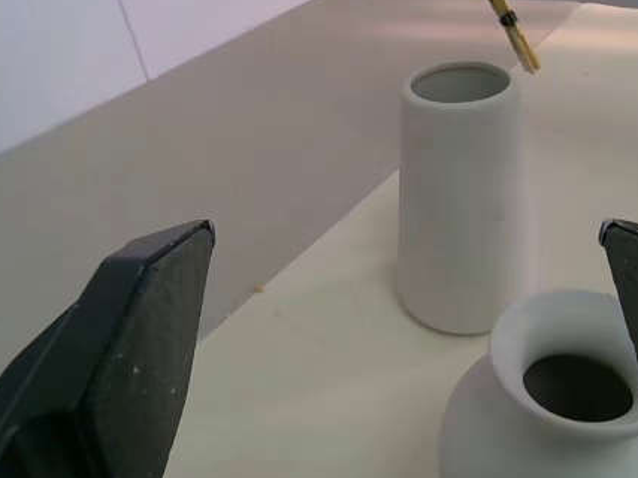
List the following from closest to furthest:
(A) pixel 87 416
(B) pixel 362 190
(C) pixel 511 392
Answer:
(A) pixel 87 416 < (C) pixel 511 392 < (B) pixel 362 190

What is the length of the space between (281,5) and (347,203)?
52.4 cm

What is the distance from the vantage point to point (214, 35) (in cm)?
78.4

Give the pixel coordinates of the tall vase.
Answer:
(459, 197)

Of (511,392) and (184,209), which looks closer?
(511,392)

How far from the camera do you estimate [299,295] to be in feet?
1.25

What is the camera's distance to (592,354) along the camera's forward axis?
0.539ft

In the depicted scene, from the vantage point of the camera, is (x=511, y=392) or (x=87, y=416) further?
(x=511, y=392)

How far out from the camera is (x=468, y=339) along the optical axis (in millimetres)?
327

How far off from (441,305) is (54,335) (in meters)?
0.27

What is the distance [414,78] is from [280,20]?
621 millimetres

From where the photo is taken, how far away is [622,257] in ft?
0.31

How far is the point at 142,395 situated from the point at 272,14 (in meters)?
0.85

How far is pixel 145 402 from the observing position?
0.07 meters

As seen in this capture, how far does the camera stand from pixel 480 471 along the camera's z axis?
0.525 ft

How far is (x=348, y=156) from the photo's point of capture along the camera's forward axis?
1.657 ft

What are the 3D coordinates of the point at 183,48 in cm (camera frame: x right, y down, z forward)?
(-17.6, -24.8, 75.4)

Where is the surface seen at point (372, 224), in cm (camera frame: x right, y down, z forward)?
(3.8, -1.1, 42.1)

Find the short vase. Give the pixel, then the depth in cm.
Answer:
(573, 436), 13.7 cm
